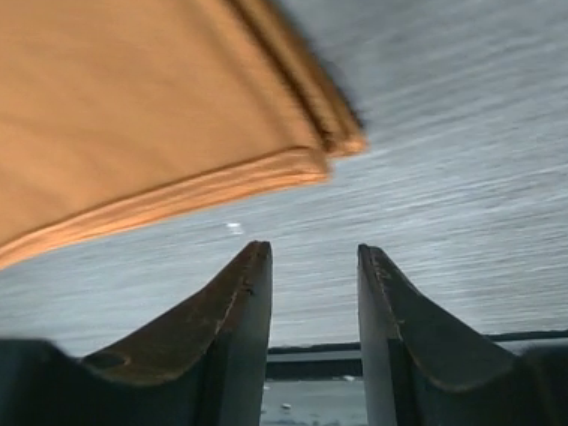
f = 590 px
tool tip to the fabric @ [69, 68] (centimetres) = 9
